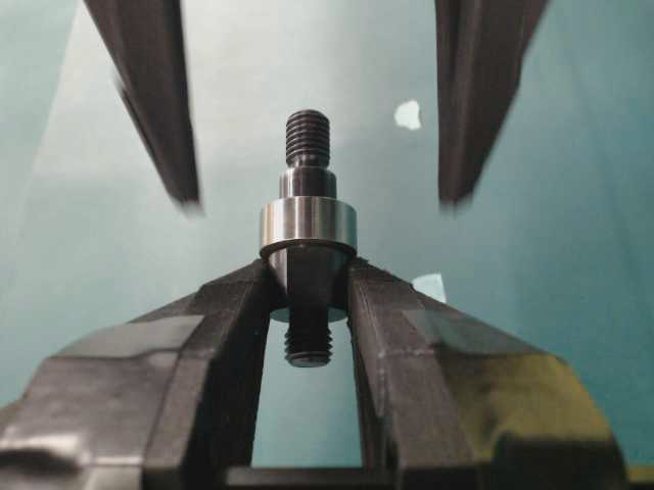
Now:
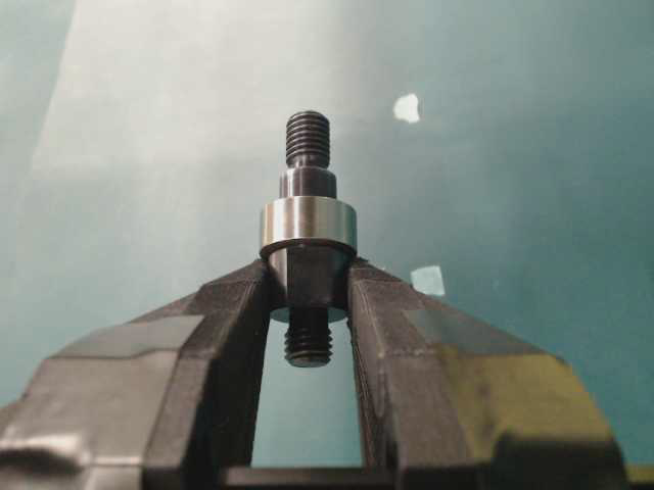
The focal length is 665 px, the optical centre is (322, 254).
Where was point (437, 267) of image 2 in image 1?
[438, 276]
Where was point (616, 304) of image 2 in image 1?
[616, 312]
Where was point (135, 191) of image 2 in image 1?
[136, 198]
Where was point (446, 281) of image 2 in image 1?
[446, 289]
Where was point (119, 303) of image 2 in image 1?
[120, 310]
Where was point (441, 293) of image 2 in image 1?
[442, 300]
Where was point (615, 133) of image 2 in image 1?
[615, 141]
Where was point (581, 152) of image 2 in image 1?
[581, 160]
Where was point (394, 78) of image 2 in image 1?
[395, 85]
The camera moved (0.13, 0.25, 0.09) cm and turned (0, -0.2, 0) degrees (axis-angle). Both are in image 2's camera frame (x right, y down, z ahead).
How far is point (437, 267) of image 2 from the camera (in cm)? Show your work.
Same point in image 1: (438, 276)
Lens distortion: small
Without the rotation = (438, 276) rotated by (0, 0.2, 0) degrees = (440, 276)
Parallax in y = 276 - 267 = 9 px, too small to triangulate
Depth: about 23.8 cm
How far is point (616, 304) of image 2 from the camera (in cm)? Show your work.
Same point in image 1: (616, 312)
Lens distortion: small
Without the rotation = (616, 312) rotated by (0, 0.2, 0) degrees = (619, 312)
Parallax in y = 312 - 304 = 8 px, too small to triangulate
Depth: about 22.5 cm
